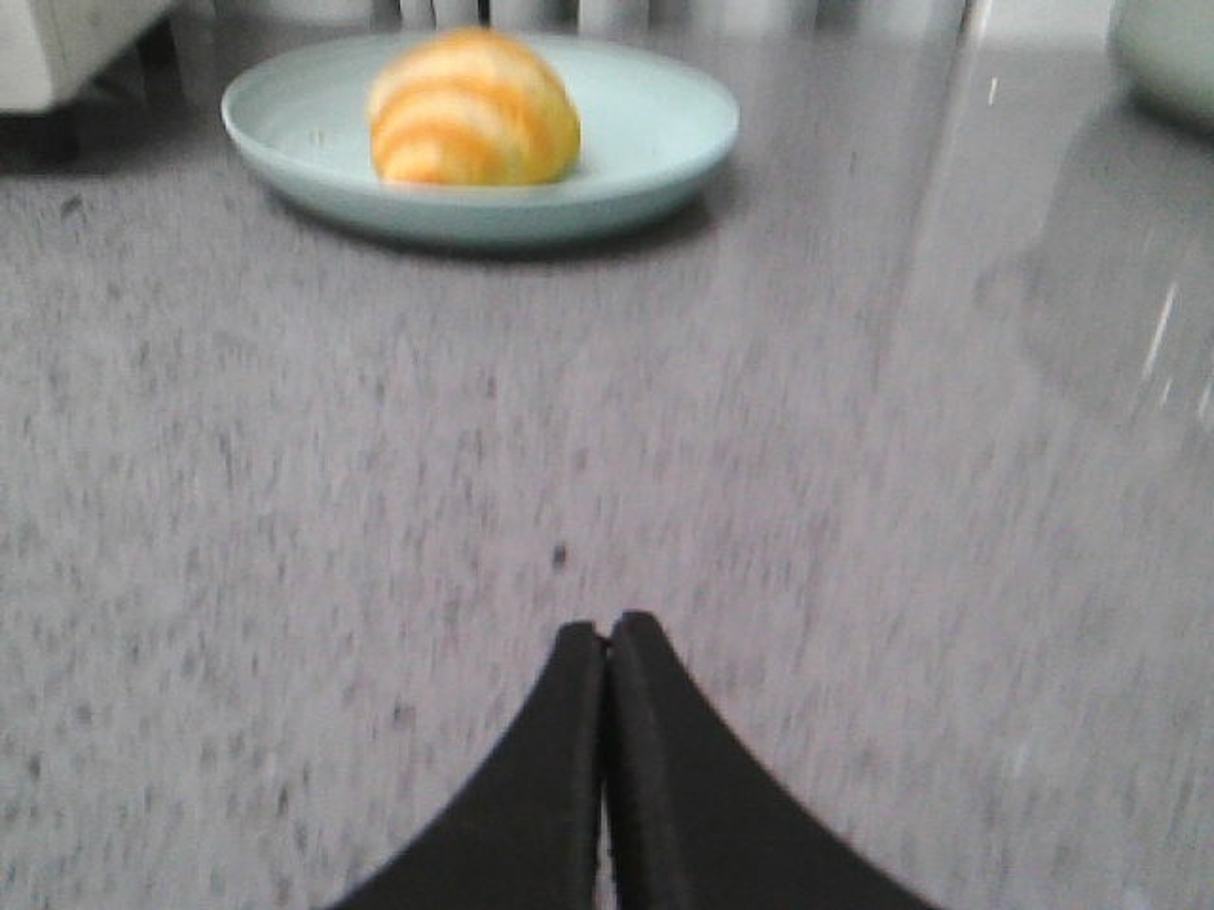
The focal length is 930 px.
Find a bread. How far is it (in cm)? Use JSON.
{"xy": [465, 109], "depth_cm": 33.3}
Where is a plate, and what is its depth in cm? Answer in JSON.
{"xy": [659, 122], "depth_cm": 42.5}
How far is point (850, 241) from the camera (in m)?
0.355
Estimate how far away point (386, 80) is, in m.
0.354
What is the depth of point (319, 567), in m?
0.199
